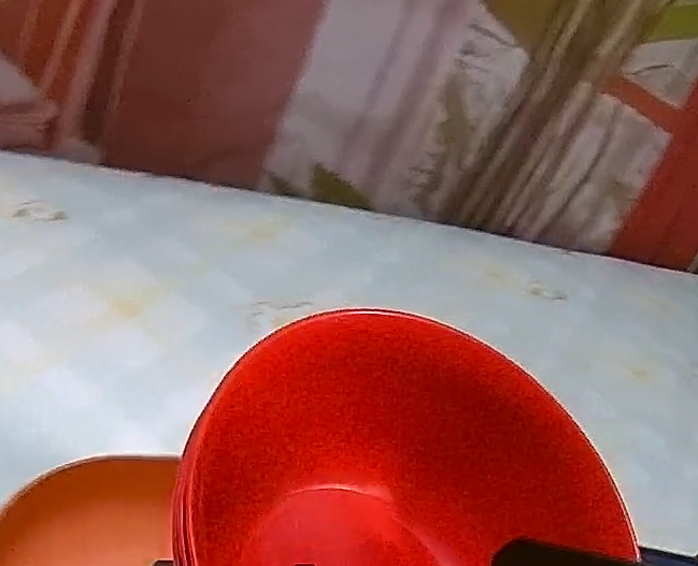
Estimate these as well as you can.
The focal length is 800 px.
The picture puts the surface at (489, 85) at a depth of 20.9 in.
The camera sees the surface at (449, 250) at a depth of 19.7 in.
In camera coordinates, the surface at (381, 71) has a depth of 20.2 in.
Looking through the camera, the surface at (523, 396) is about 8.1 in away.
